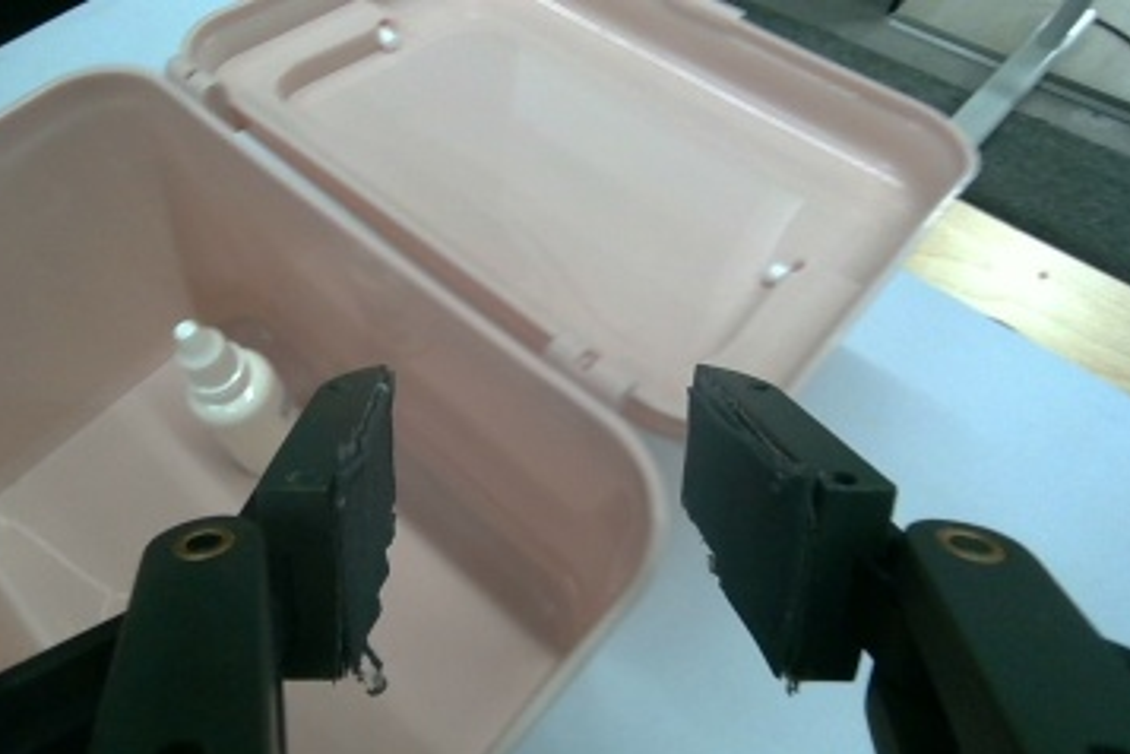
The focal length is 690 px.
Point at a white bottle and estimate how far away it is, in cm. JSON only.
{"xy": [235, 388], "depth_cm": 22.6}
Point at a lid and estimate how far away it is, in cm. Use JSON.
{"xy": [663, 188], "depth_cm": 22.4}
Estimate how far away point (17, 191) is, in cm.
21.2
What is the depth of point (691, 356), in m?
0.189
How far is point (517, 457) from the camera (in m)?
0.202
